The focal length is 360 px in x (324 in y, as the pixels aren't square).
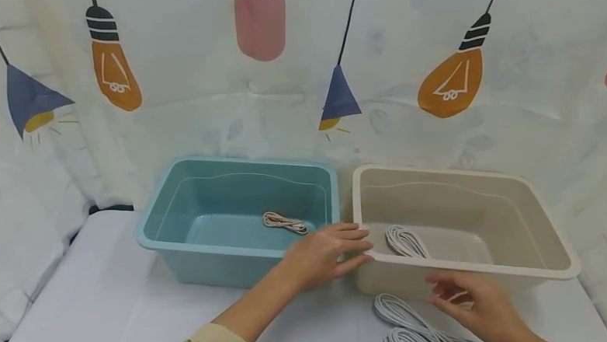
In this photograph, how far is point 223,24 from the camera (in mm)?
506

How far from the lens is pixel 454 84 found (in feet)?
1.85

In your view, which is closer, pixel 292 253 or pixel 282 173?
pixel 292 253

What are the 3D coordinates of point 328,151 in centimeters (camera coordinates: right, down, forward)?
(4.5, -4.1, 67.6)

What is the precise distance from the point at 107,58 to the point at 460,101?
547 mm

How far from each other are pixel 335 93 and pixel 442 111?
178mm

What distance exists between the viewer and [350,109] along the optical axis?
600 mm

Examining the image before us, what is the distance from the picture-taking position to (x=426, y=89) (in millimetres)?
572

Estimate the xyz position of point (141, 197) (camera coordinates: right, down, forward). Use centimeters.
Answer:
(-34.8, 6.3, 74.7)

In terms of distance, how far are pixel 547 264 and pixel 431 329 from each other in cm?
21.8

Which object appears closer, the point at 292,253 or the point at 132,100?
the point at 292,253

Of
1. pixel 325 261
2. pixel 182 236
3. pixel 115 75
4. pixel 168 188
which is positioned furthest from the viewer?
pixel 182 236

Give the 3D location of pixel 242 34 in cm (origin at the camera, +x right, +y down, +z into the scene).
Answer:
(-9.3, -22.9, 54.1)

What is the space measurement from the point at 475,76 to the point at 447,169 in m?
0.22

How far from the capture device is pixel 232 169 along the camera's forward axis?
691 mm

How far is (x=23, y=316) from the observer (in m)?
0.59

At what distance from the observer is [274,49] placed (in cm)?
55.2

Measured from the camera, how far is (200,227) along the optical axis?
76.1cm

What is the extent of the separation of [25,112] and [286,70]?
17.16 inches

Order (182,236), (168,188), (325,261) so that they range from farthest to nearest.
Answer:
1. (182,236)
2. (168,188)
3. (325,261)

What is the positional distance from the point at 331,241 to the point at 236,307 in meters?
0.15

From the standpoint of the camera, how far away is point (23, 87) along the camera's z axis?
54.5 centimetres
